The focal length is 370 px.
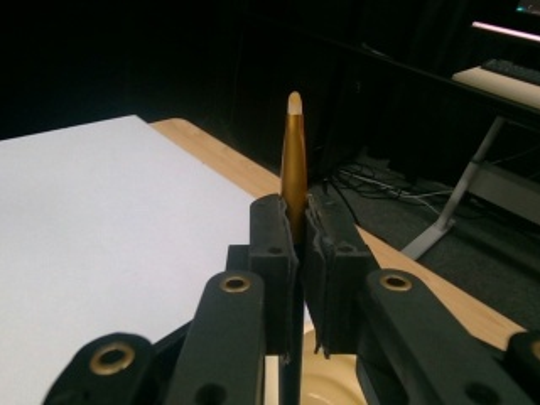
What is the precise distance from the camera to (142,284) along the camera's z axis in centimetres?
36.0

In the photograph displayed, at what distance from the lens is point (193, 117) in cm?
164.8

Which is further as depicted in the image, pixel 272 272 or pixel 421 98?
pixel 421 98

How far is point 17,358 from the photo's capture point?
0.921 feet

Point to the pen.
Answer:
[294, 159]

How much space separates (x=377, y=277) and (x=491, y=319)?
1.497 ft

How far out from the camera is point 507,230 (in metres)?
1.856

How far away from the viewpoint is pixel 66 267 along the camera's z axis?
1.179 feet

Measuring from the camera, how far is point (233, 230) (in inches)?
17.86

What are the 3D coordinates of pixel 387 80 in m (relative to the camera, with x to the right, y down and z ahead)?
(0.620, -0.647, 1.948)

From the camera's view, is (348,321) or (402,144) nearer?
(348,321)

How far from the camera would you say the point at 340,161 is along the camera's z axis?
197.1 centimetres

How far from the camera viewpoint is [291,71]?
1515mm

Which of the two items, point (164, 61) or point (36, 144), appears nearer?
point (36, 144)

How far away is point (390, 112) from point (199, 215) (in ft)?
5.969

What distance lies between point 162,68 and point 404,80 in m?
0.895

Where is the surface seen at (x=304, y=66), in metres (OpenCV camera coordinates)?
(0.138, -0.545, 1.473)

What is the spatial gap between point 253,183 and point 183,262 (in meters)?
0.220
